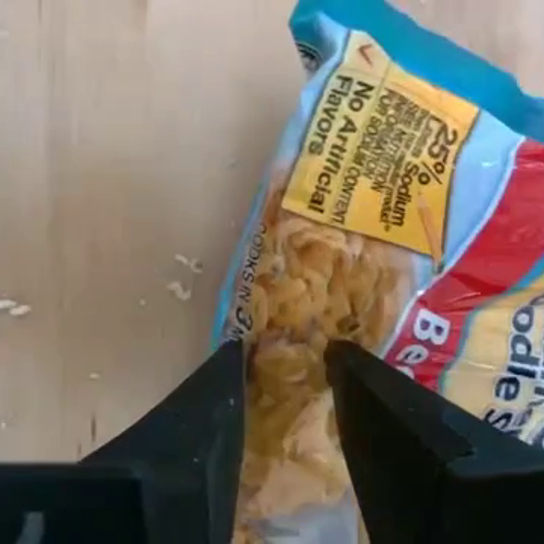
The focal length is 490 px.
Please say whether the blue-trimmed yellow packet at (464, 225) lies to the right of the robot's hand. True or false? True
